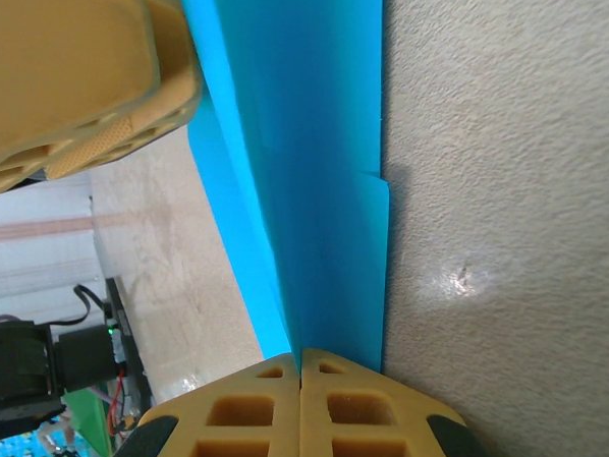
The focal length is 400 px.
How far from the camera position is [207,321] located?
0.604 feet

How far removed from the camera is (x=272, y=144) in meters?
0.08

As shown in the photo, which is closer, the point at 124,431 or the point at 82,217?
the point at 124,431

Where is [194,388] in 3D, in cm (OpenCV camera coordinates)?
(-6.3, 9.0, 22.6)

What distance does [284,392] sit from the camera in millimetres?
72

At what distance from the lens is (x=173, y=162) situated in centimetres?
19.5

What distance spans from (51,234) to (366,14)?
2.434 ft

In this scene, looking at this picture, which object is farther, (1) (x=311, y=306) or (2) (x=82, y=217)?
(2) (x=82, y=217)

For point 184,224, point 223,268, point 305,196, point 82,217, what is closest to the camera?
point 305,196

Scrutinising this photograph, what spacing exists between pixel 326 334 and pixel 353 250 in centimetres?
2.3

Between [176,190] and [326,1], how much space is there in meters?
0.14

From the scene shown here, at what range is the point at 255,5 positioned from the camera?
7.5 cm

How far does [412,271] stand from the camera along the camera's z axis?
7.2cm

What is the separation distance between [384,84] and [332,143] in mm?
14

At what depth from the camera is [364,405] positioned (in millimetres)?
73

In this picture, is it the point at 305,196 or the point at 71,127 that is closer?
the point at 71,127

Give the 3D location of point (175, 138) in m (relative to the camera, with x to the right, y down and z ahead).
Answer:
(-0.060, -0.042, 0.186)

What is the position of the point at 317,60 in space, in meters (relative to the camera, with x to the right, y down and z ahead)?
(0.002, -0.031, 0.074)

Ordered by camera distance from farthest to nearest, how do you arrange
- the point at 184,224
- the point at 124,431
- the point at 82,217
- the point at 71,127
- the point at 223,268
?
the point at 82,217 > the point at 124,431 > the point at 184,224 > the point at 223,268 > the point at 71,127

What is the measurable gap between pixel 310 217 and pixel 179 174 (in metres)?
0.12

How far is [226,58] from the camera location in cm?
6.3

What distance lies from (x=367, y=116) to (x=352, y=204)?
1.6cm

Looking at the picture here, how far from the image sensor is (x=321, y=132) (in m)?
0.08
